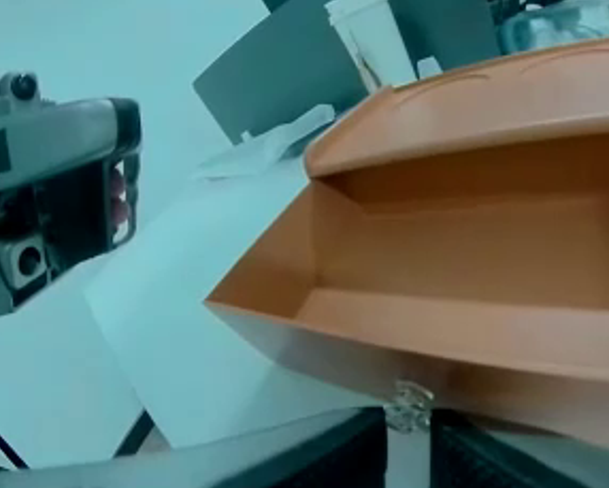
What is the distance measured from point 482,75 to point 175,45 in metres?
1.334

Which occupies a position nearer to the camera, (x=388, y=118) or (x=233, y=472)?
(x=233, y=472)

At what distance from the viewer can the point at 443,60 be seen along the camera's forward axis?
447 millimetres

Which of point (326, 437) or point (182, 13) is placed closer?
point (326, 437)

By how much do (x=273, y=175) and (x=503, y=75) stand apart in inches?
17.02

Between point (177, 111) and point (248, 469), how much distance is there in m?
1.371

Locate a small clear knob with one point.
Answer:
[409, 401]

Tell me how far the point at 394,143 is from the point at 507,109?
0.067 m

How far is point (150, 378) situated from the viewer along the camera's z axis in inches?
11.77

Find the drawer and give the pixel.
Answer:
[537, 278]

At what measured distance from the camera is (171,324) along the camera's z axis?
0.356m

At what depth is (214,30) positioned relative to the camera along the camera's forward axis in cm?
119.8

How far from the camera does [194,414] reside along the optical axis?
22.3cm

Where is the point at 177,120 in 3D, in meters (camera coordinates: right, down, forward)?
(-0.503, -0.462, 1.233)

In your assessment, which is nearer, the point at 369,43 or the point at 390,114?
the point at 390,114

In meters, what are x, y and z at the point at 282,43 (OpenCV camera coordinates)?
(-0.068, -0.416, 0.634)

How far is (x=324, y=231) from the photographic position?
0.831 feet

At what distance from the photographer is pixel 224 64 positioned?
78.5 centimetres

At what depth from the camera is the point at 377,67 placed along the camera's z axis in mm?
414
